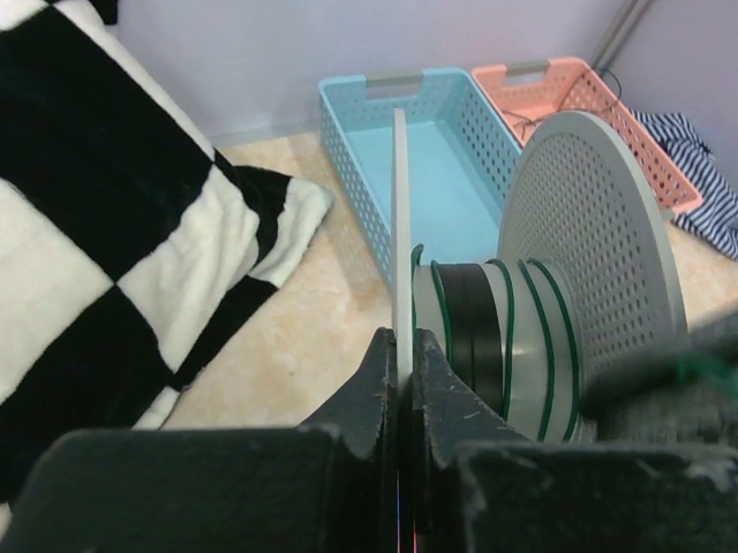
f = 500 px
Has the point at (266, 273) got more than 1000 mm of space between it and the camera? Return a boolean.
false
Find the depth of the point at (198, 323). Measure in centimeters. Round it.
45 cm
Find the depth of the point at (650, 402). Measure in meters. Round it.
0.09 m
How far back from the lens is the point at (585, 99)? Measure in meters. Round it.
0.73 m
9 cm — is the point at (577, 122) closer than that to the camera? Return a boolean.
false
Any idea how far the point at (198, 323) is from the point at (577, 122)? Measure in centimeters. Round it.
37 cm
